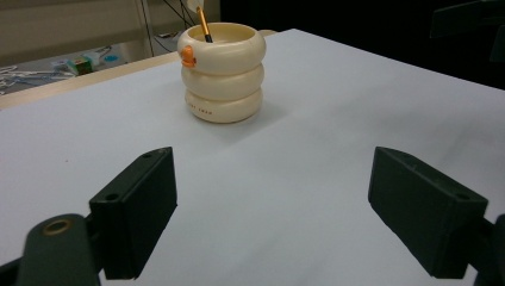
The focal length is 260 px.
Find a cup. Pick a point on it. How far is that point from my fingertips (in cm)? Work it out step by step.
Where the fingertips would meet: at (274, 160), depth ≈ 11.4 cm
Cup: at (222, 69), depth ≈ 27.5 cm
Forward = object depth - fingertip depth = 27.5 - 11.4 = 16.1 cm
Right of the fingertips ≈ -4.2 cm
Down from the fingertips ≈ -8.6 cm
Distance = √(forward² + right² + down²) = √(16.1² + (-4.2)² + (-8.6)²) = 18.7 cm
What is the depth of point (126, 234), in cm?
6.5
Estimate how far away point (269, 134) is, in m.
0.312
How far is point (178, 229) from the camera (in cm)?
20.5
